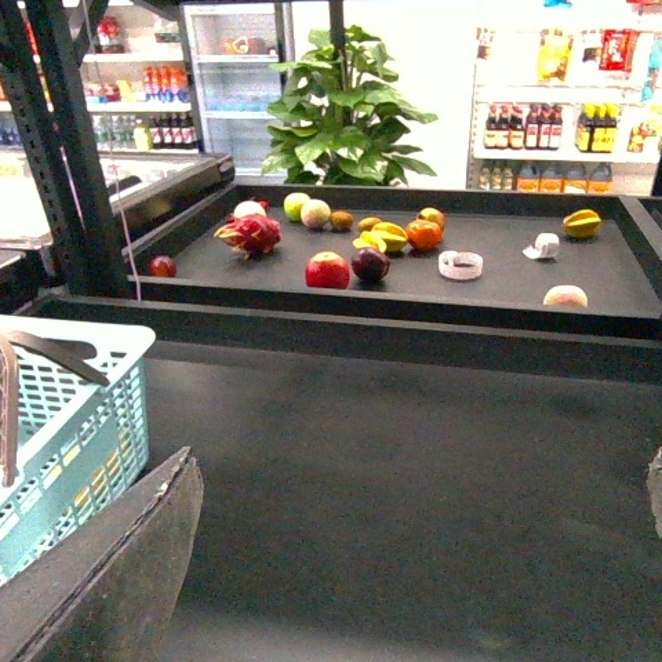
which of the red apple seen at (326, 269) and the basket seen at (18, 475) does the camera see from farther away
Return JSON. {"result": "red apple"}
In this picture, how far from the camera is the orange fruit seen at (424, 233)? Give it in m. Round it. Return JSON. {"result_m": 1.31}
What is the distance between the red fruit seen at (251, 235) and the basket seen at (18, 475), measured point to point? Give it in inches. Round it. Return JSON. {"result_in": 36}
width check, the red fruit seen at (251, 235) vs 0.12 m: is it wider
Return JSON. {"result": false}
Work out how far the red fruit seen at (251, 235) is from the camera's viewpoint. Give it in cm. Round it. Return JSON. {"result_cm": 127}
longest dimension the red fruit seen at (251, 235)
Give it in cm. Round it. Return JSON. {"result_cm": 14}
